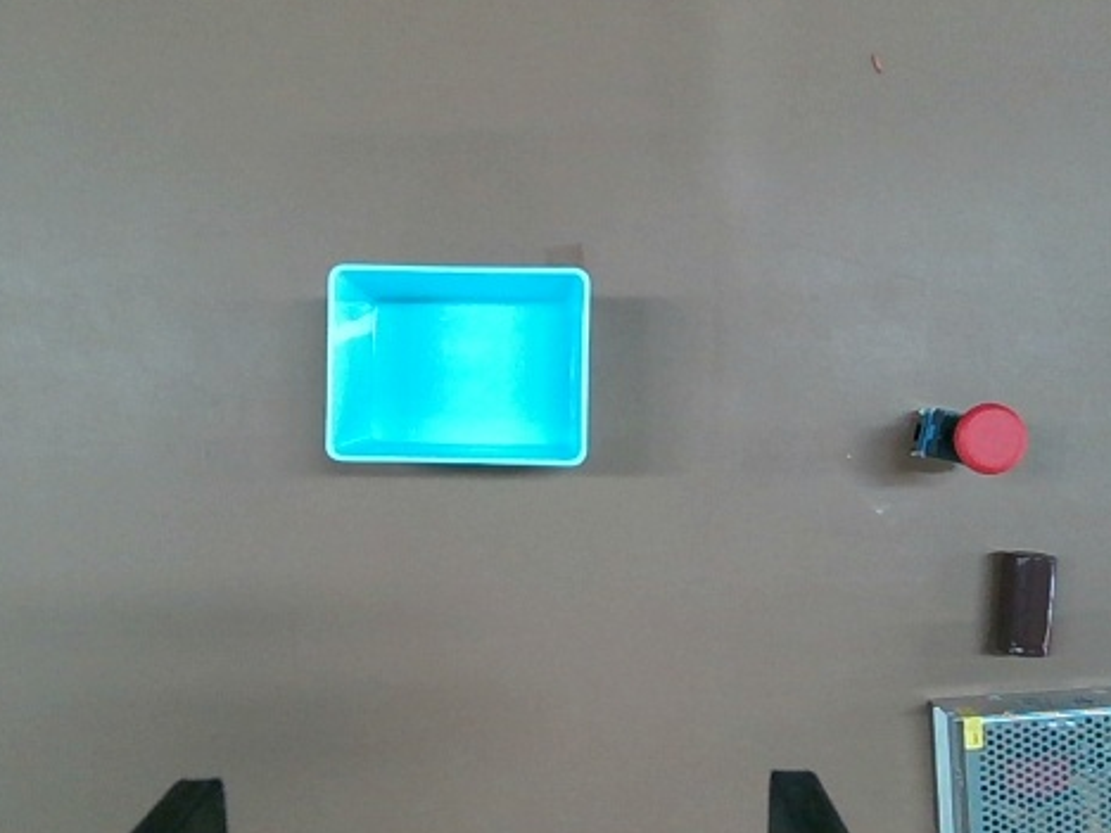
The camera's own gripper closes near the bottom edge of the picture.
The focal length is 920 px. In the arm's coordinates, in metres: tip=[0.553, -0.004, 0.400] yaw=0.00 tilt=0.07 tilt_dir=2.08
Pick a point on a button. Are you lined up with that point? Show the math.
Button: at (986, 440)
Spot straight below the gripper: (567, 528)
Gap right in the image ≈ 0.232 m
Gap up in the image ≈ 0.052 m
Image right, in the arm's axes = (cos(yaw), sin(yaw)) = (cos(0.00), sin(0.00)) = (1.000, 0.000)
Image up, in the arm's axes = (-sin(yaw), cos(yaw)) = (0.000, 1.000)
Move = gap right × image right + gap up × image up = 0.232 × (1.000, 0.000) + 0.052 × (0.000, 1.000) = (0.232, 0.052) m
New position = tip + move = (0.553, -0.004) + (0.232, 0.052) = (0.785, 0.048) m
Distance to move = √(0.232² + 0.052²) = 0.238 m
Lined up (within 0.02 m)? 0.238 ≥ 0.02, so no
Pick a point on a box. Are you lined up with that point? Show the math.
Box: at (459, 364)
Spot straight below the gripper: (567, 528)
Gap right in the image ≈ -0.066 m
Gap up in the image ≈ 0.104 m
Image right, in the arm's axes = (cos(yaw), sin(yaw)) = (cos(0.00), sin(0.00)) = (1.000, 0.000)
Image up, in the arm's axes = (-sin(yaw), cos(yaw)) = (0.000, 1.000)
Move = gap right × image right + gap up × image up = -0.066 × (1.000, 0.000) + 0.104 × (0.000, 1.000) = (-0.066, 0.104) m
New position = tip + move = (0.553, -0.004) + (-0.066, 0.104) = (0.487, 0.100) m
Distance to move = √((-0.066)² + 0.104²) = 0.123 m
Lined up (within 0.02 m)? 0.123 ≥ 0.02, so no
